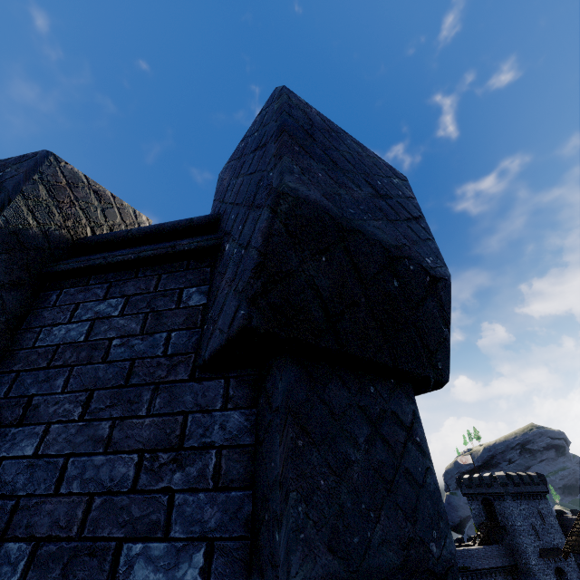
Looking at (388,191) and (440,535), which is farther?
(388,191)

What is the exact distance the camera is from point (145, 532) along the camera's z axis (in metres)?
1.12

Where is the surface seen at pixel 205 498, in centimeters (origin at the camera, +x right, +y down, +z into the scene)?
(-33, 82, 114)

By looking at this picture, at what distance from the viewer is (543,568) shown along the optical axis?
4728 centimetres

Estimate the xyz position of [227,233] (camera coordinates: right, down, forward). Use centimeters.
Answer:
(-39, -35, 180)

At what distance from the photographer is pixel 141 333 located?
168 centimetres

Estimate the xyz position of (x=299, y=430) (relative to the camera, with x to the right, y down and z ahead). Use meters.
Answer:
(0.04, 0.54, 1.12)

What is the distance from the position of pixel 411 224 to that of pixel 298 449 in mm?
1618

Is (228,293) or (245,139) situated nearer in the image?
(228,293)

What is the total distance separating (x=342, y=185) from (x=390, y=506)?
156 cm

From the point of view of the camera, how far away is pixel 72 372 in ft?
5.31

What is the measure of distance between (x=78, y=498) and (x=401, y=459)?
1.42 meters

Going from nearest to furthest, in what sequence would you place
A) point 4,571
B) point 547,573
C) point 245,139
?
point 4,571 < point 245,139 < point 547,573

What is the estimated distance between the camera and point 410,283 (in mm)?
1675

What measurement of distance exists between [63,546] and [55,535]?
0.21 feet

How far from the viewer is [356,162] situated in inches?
79.1

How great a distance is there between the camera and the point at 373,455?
1.25 meters

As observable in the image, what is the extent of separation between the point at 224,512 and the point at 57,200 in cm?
254

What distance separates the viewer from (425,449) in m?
1.46

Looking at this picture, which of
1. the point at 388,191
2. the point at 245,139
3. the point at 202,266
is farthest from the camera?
the point at 245,139

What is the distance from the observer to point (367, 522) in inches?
42.6

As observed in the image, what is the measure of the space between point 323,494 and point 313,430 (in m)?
0.21

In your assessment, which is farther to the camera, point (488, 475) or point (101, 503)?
point (488, 475)
